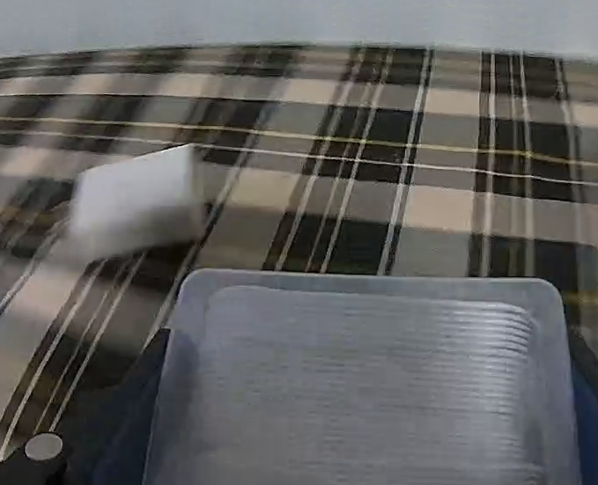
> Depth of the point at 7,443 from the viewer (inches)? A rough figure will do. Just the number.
6
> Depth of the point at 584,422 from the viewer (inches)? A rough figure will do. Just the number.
3
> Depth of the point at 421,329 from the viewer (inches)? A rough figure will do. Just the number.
4
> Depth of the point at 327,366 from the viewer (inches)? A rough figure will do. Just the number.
4
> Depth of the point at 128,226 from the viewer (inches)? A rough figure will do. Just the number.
8
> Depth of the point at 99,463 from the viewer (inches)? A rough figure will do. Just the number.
3
